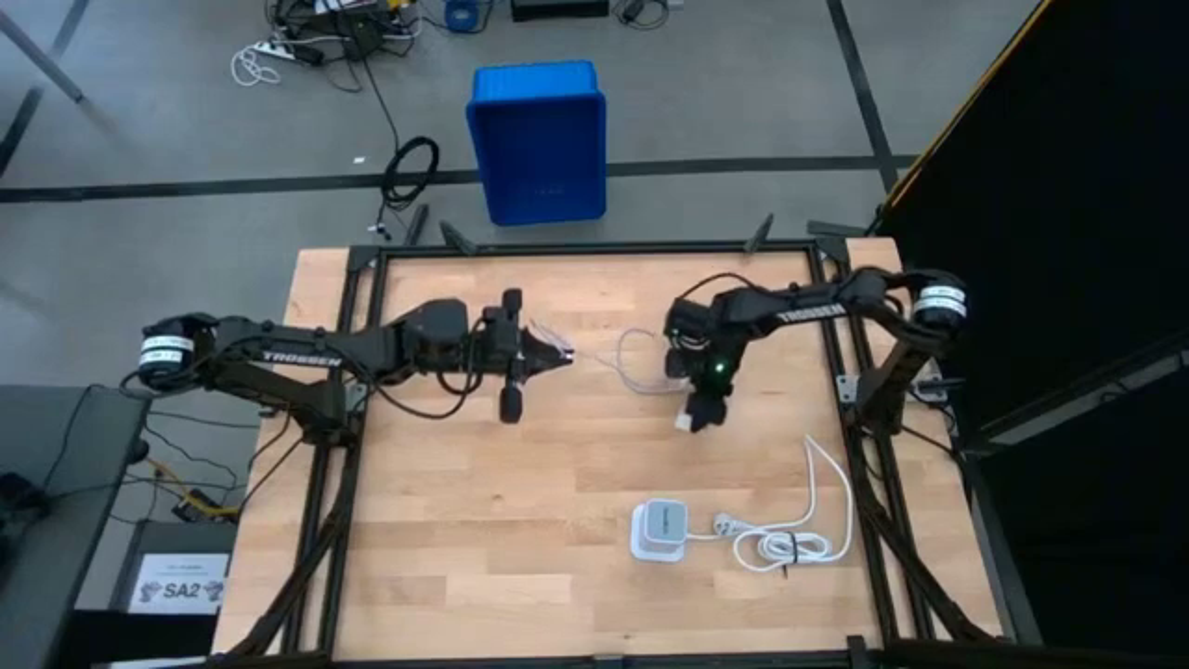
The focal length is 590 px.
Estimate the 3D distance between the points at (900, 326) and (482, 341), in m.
0.53
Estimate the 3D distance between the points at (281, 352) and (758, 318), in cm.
61.5
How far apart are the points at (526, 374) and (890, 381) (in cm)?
52.4
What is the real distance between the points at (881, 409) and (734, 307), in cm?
29.1
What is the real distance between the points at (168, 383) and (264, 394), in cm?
13.2
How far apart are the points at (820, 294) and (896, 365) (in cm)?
16.4
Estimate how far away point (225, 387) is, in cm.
77.0
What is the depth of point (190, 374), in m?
0.68
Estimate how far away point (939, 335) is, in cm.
68.5
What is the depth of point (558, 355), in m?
0.85
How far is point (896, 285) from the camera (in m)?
0.74
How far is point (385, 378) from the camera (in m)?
0.78
